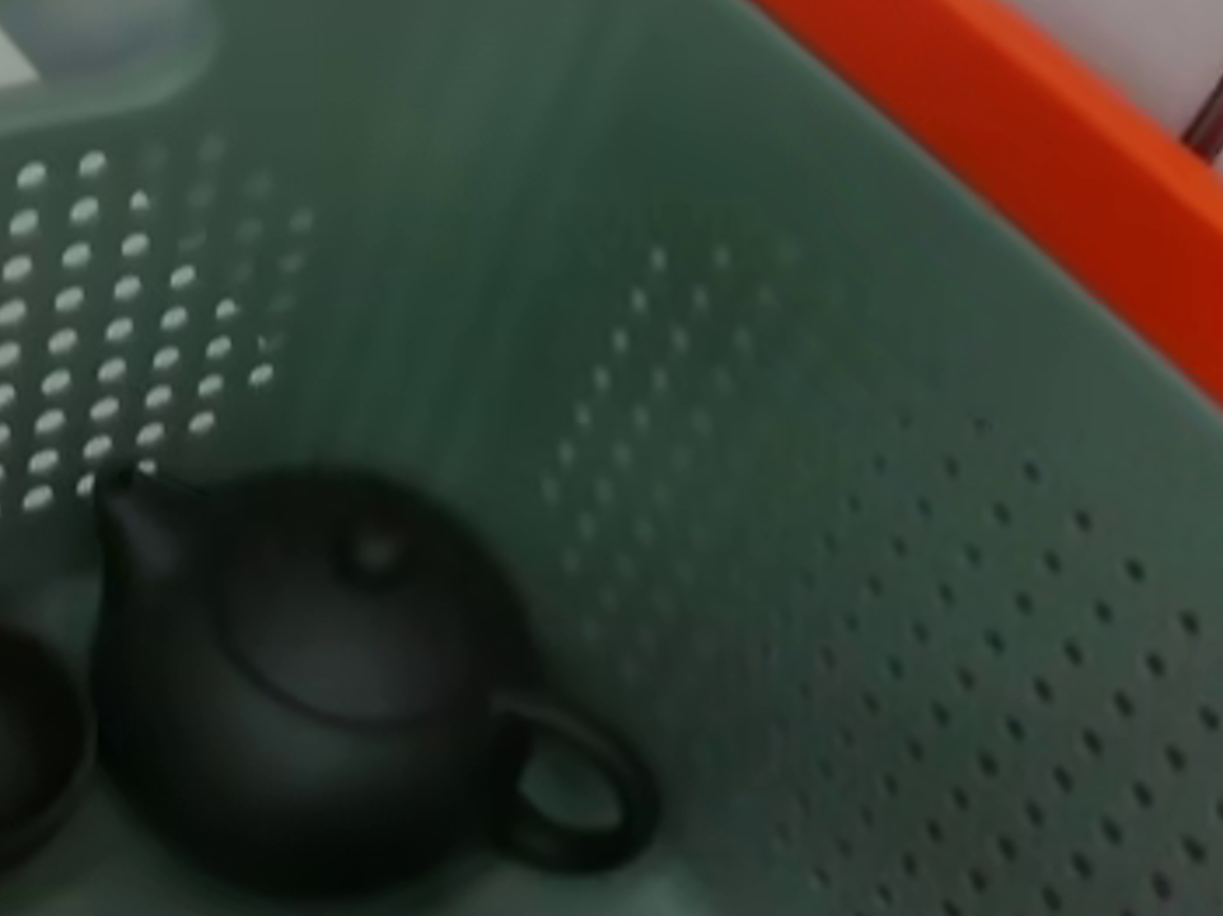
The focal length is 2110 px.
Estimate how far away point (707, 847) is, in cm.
39.3
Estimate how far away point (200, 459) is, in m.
0.399
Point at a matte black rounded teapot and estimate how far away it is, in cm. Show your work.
Location: (319, 700)
Edges: (377, 477), (377, 886)
Apparent size = 886 − 477 = 409 px
Real size ≈ 7.0 cm
Distance from the camera = focal length × real size / apparent size = 2110 × 7.0 / 409 = 36.1 cm
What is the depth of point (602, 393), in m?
0.379
